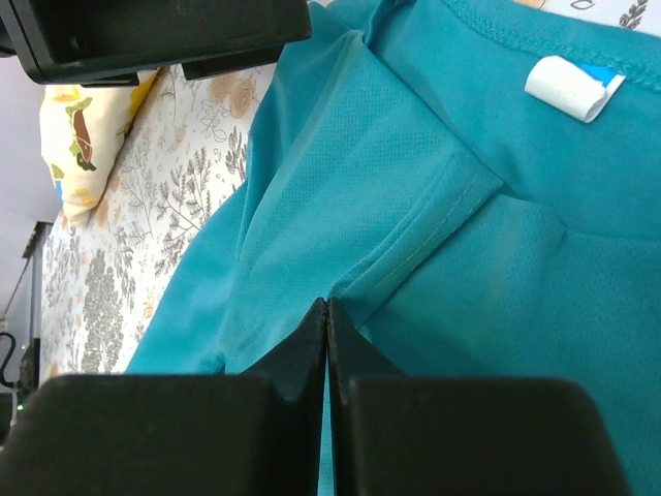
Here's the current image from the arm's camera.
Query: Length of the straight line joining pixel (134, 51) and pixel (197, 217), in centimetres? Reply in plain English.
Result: As the crow flies, pixel (134, 51) to pixel (197, 217) is 16.5 cm.
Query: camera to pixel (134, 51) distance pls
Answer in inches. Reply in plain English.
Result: Looking through the camera, pixel (134, 51) is about 5.0 in away.
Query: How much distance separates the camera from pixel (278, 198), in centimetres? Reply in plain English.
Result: In this image, the depth of pixel (278, 198) is roughly 18.5 cm.
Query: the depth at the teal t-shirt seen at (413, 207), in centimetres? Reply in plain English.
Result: The teal t-shirt seen at (413, 207) appears at a camera distance of 14.2 cm.
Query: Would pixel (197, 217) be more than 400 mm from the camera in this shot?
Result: no
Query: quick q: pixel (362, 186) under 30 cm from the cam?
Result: yes
